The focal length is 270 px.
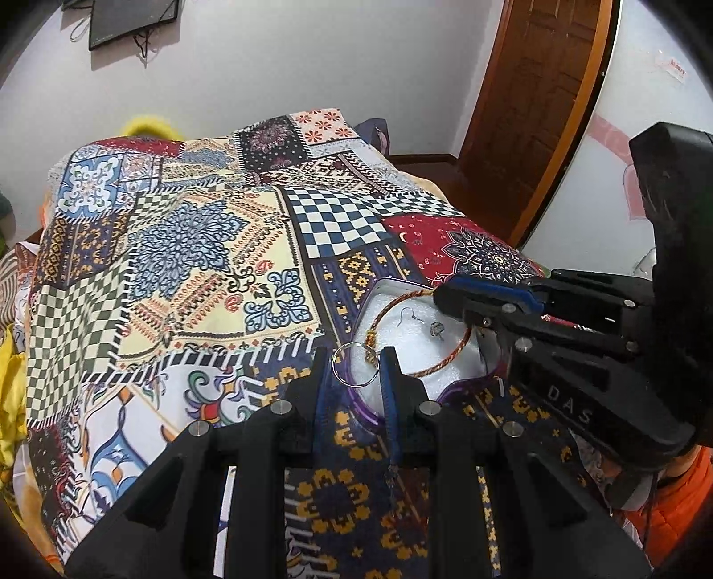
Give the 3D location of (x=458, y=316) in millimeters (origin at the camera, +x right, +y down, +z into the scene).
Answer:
(55, 16, 141)

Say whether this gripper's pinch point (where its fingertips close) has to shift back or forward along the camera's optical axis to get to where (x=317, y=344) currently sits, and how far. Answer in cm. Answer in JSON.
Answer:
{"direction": "forward", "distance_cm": 5.6}

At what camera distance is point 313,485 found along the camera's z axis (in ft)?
0.401

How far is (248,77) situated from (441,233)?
3.944 ft

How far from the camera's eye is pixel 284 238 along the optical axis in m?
0.237

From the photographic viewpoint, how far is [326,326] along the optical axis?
0.197m

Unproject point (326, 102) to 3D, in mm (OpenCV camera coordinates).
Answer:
(-159, -953, 1170)

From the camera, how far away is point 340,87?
1135 millimetres

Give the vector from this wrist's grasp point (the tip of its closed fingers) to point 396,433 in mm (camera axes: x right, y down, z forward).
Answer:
(12, 8, -58)

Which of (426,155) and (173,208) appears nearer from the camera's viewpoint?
(173,208)

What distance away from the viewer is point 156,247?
0.692ft

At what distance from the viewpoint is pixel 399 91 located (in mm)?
1306

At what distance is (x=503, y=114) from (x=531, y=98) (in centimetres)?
25.5

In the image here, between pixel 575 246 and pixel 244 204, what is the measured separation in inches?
45.82

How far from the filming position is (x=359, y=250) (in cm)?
24.4

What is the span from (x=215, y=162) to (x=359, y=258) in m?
0.446

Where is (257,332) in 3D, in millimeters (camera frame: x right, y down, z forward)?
(-71, 32, 184)

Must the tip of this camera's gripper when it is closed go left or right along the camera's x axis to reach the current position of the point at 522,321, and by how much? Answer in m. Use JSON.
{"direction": "right", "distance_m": 0.068}

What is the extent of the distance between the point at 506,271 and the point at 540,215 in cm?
101.1

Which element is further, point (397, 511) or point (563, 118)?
point (563, 118)

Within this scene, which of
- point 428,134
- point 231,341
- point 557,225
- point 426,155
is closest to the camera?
point 231,341

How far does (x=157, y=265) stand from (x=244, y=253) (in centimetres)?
8.8

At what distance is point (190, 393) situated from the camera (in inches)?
5.22

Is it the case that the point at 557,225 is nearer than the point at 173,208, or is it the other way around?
the point at 173,208

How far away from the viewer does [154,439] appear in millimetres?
104

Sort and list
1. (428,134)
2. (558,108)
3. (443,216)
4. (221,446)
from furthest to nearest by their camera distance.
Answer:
1. (428,134)
2. (558,108)
3. (443,216)
4. (221,446)

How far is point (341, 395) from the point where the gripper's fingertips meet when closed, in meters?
0.048
